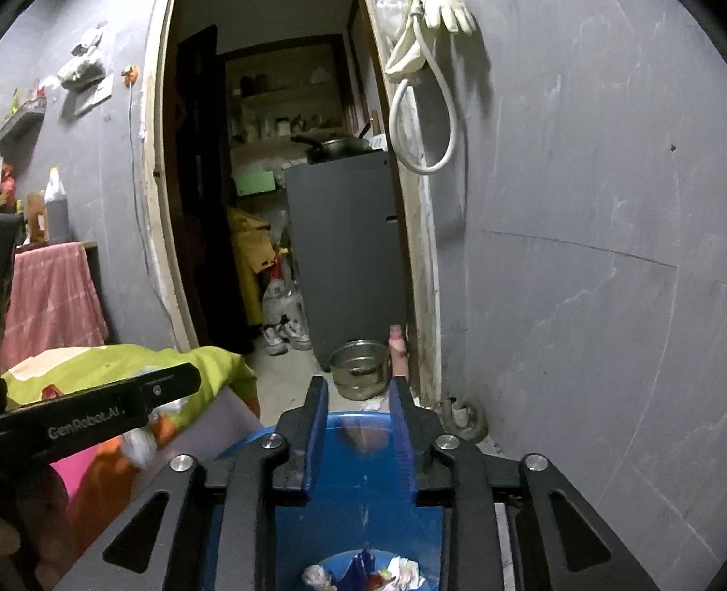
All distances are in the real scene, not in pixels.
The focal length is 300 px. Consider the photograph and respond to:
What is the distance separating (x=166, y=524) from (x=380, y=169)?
46.15 inches

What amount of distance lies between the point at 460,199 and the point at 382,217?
41.8 centimetres

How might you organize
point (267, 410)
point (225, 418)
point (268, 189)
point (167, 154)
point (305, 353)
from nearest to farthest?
point (225, 418)
point (167, 154)
point (267, 410)
point (305, 353)
point (268, 189)

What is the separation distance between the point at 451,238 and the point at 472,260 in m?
0.082

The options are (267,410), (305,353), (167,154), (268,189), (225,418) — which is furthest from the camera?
(268,189)

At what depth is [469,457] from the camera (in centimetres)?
6.8

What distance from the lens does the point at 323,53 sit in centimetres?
162.9

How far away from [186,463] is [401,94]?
2.334ft

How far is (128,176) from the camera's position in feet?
1.921

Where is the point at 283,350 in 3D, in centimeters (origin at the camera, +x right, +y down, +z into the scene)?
(-41.3, 28.0, 147.3)

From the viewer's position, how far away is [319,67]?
5.447 feet

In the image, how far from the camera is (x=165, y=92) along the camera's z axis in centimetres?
60.1

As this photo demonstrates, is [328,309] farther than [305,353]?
No

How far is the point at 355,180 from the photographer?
1.061 meters

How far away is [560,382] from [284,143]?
1992 mm

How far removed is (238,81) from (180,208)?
1.561 m

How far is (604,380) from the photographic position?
1.100ft

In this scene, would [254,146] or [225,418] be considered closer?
[225,418]

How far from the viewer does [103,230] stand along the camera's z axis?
1.954 feet

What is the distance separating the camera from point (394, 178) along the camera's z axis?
834mm

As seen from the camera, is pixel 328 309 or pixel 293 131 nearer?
pixel 328 309

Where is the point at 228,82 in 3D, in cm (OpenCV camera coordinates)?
(-95.0, -155.0, 157.4)

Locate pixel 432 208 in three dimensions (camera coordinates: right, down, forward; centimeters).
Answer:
(18.3, -23.1, 74.9)
